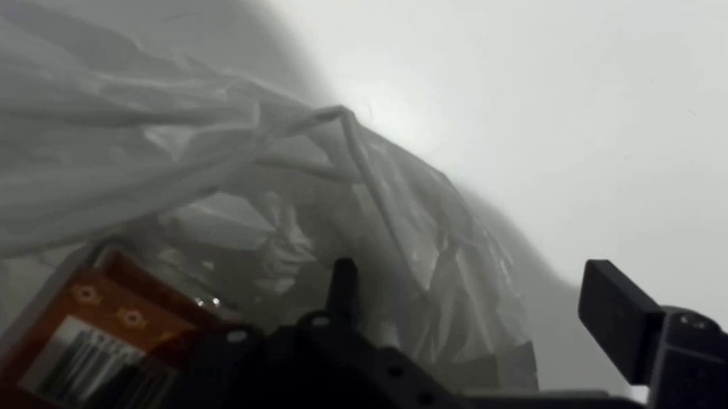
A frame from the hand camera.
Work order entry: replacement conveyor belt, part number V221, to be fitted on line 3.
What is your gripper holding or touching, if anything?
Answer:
It seems to be touching the plastic bag
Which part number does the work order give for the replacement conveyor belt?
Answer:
The part number is V221.
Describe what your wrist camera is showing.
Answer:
A crumpled, see-through plastic bag lies against a white surface, with an orange-red item bearing a barcode at the lower left and black gripper parts along the bottom.
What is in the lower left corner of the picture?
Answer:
An orange-red package with a barcode
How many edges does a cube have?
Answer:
Twelve edges
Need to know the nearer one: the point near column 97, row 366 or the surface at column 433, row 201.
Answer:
It's the point near column 97, row 366.
